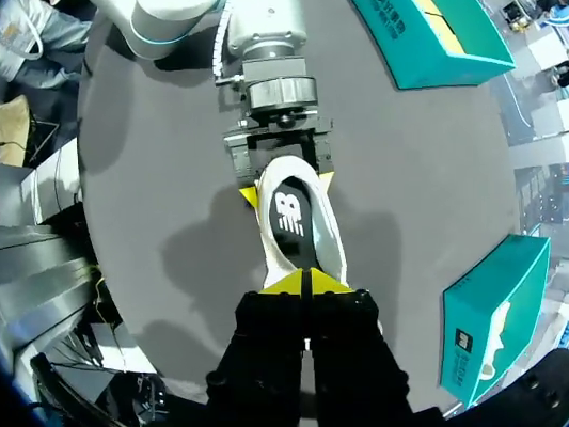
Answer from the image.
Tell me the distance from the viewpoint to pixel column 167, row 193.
31.0 centimeters.

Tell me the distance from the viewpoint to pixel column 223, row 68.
30.2 centimeters.

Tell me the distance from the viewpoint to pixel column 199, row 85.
30.1 centimeters.

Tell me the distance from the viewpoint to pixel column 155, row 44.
19.4 centimeters.

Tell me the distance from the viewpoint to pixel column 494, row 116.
35.1 centimeters.

